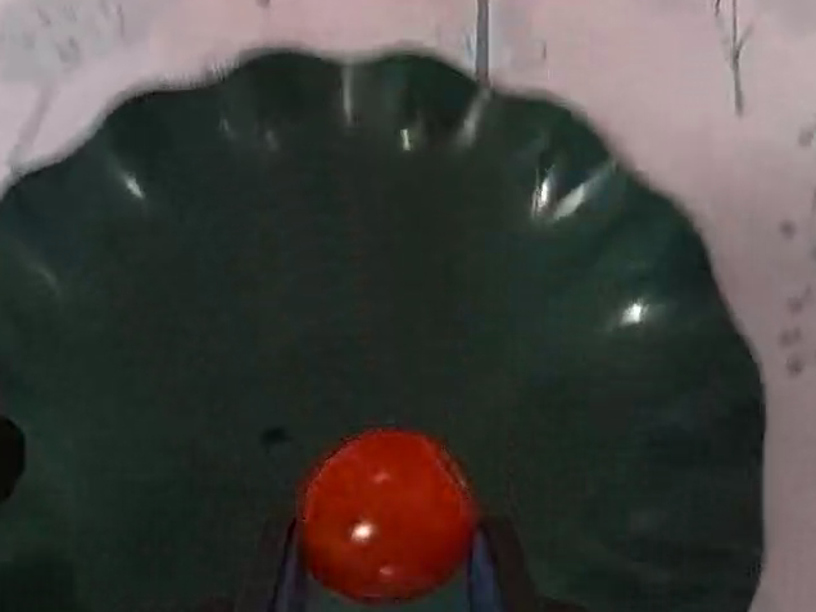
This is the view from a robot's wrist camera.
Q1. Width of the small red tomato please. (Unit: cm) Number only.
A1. 2.7

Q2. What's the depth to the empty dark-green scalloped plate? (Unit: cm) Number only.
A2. 21.0

